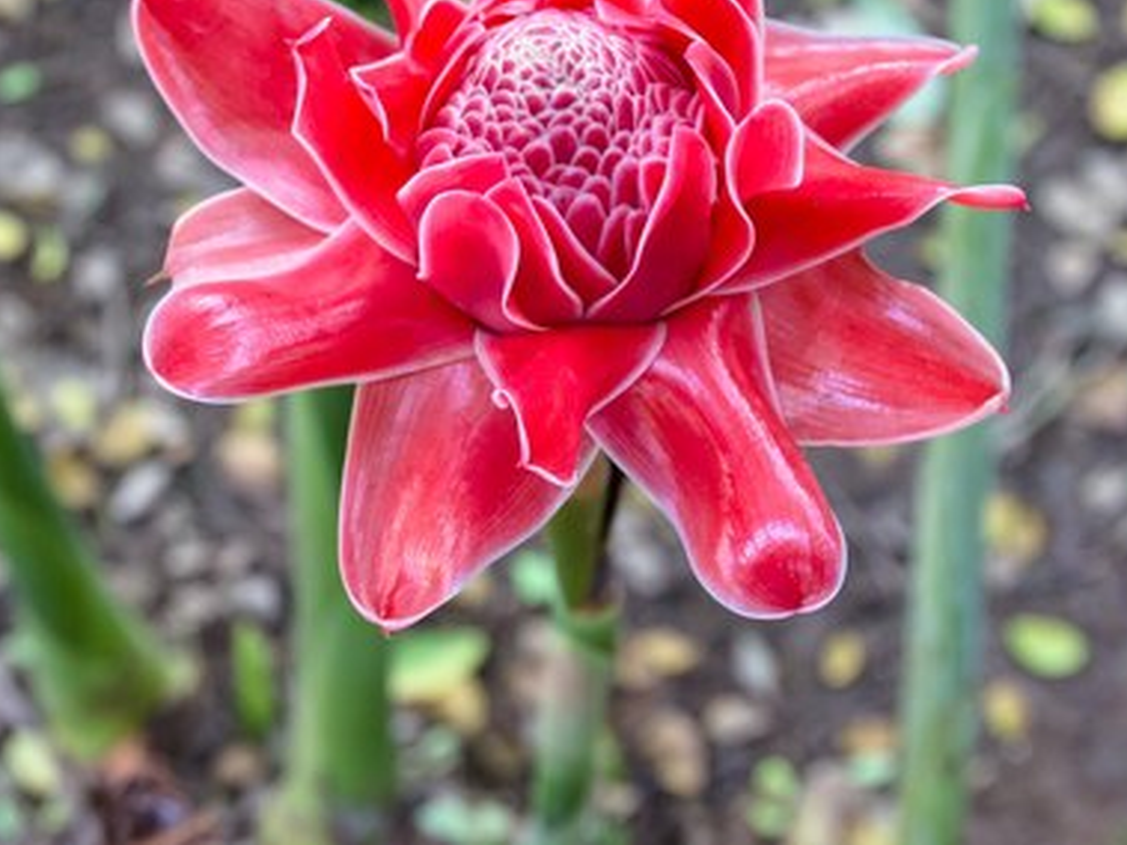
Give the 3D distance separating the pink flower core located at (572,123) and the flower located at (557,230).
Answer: Around 1.7 cm
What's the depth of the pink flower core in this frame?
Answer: Around 45.4 cm
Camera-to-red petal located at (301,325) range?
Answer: Around 45.2 cm
